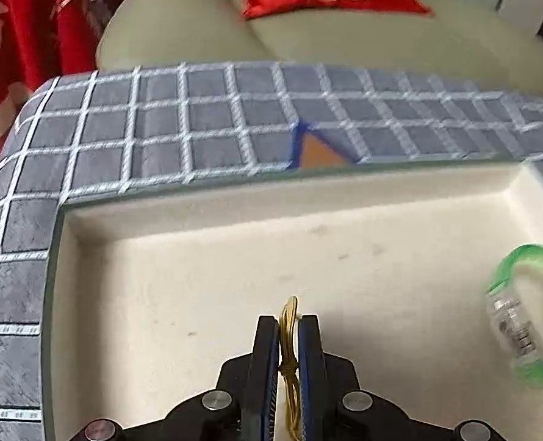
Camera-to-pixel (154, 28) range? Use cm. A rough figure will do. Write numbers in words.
Forty-eight centimetres.
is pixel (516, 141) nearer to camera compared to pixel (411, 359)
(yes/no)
No.
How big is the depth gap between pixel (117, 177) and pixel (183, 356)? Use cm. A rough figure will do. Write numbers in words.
Six centimetres.
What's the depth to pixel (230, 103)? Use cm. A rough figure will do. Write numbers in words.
Twenty-seven centimetres.
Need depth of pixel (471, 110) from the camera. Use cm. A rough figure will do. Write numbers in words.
Thirty-one centimetres.
